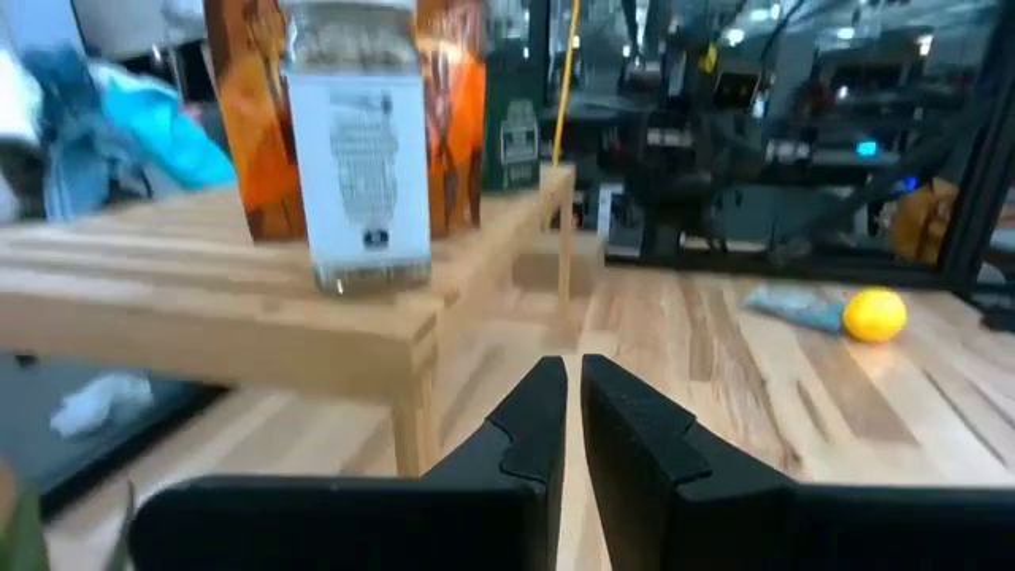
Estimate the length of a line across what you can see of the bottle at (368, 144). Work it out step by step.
Actual size: about 4.2 cm
Edges: (297, 148), (424, 142)
Size in the image = sqrt((424 - 297)^2 + (148 - 142)^2) = 127 px
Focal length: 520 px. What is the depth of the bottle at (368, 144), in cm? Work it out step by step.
Depth = focal length * actual size / size in the image = 520 * 4.2 / 127 = 17.2 cm
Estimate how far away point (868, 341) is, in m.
0.54
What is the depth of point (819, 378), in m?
0.47
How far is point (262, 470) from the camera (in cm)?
36.3
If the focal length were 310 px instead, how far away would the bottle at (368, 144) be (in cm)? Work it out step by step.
Depth = focal length * actual size / size in the image = 310 * 4.2 / 127 = 10.3 cm
